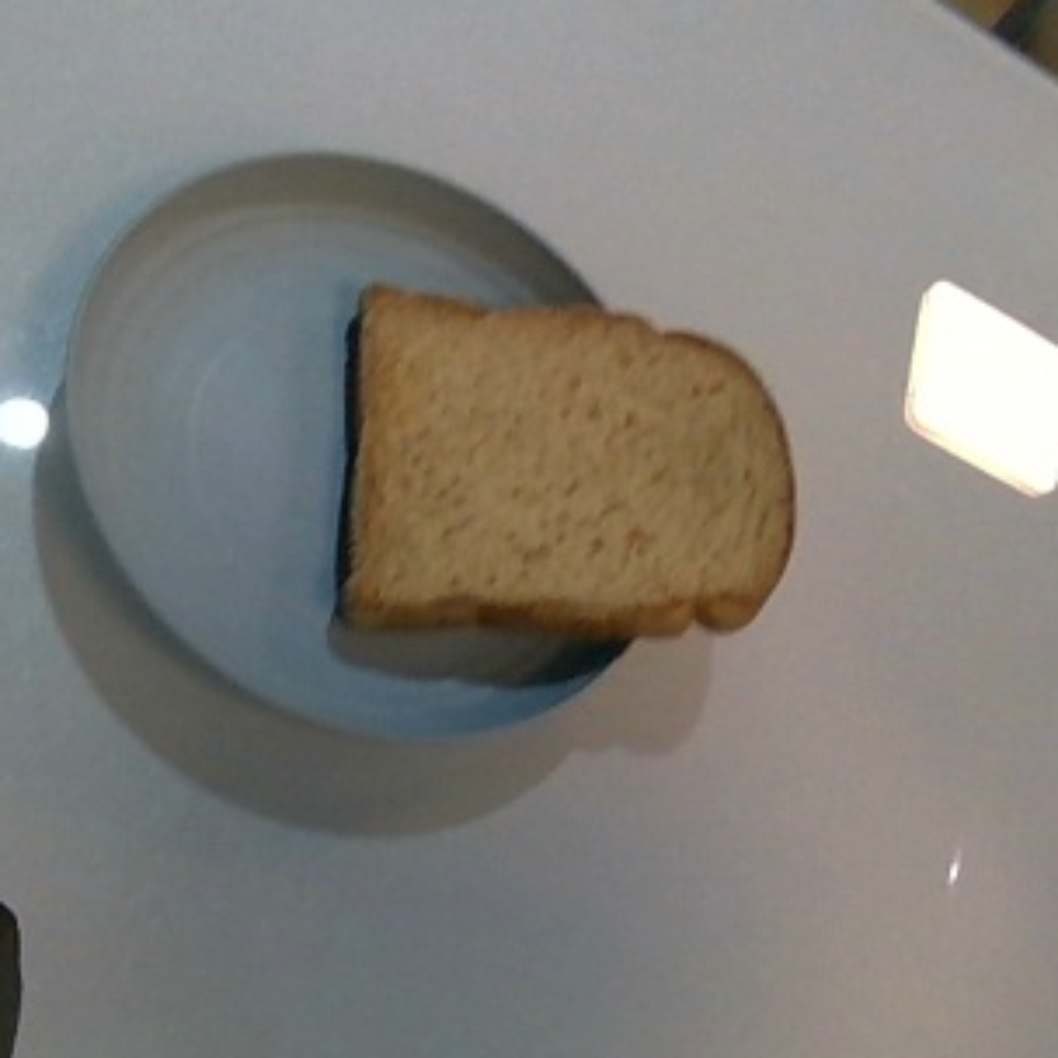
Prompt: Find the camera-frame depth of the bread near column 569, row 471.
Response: 41.8cm

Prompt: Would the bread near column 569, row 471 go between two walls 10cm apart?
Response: no

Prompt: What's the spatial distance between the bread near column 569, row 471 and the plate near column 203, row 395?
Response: 11.2cm

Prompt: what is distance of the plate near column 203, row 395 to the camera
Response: 41.6cm

